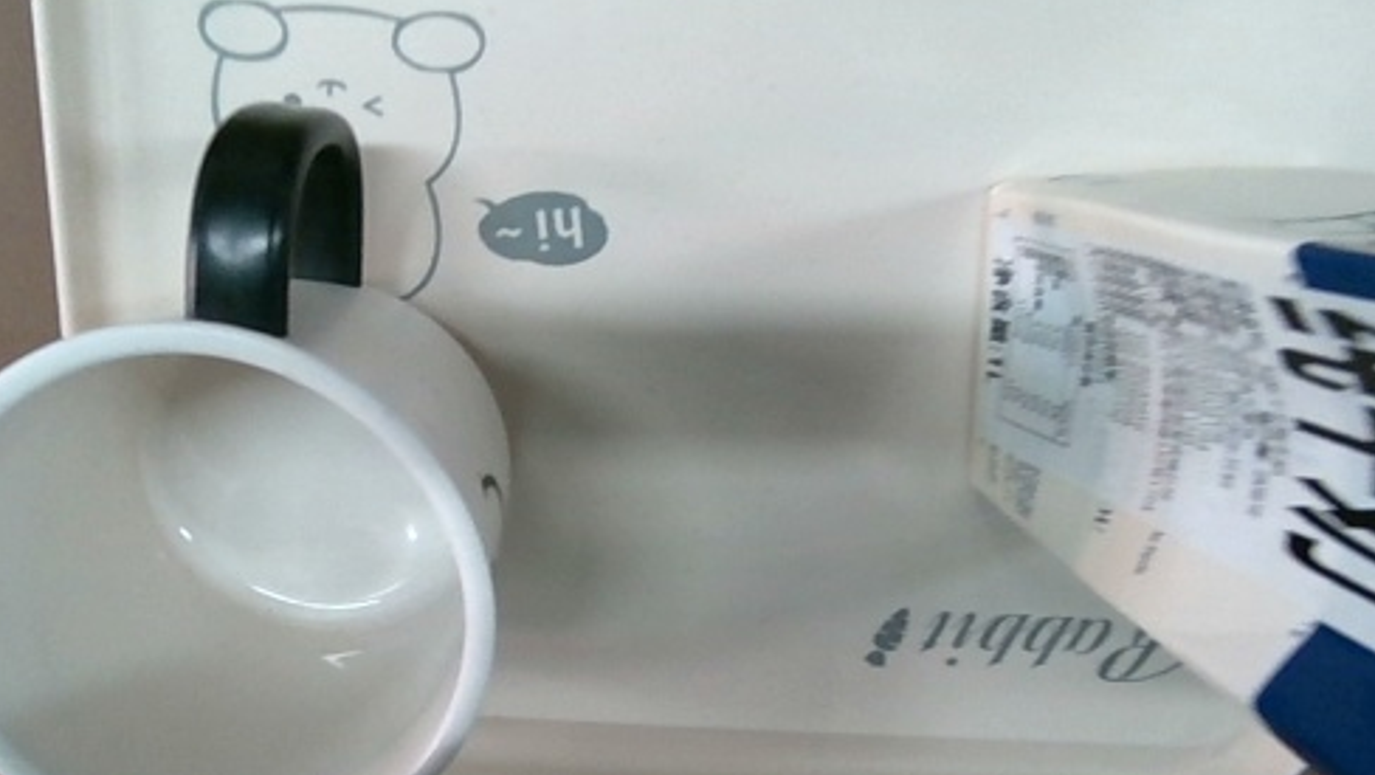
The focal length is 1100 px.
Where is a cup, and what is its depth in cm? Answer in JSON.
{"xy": [198, 542], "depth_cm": 26.2}
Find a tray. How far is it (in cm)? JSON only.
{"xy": [688, 91], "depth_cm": 23.3}
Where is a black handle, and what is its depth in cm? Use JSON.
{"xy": [280, 195], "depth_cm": 17.2}
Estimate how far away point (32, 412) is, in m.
0.178
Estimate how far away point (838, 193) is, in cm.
24.0
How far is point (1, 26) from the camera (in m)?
0.229
